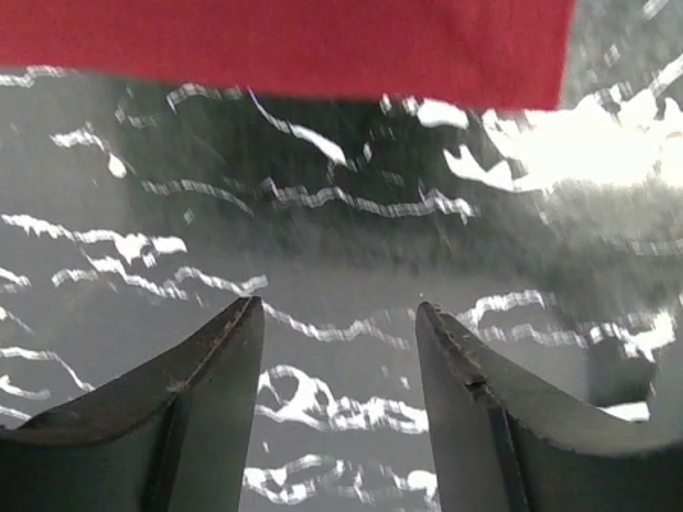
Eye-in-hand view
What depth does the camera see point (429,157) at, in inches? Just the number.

7.4

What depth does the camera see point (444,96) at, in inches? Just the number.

6.4

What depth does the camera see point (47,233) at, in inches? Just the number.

8.7

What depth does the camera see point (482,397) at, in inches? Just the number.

3.5

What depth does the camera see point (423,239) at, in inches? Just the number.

7.9

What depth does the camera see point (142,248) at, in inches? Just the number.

8.6

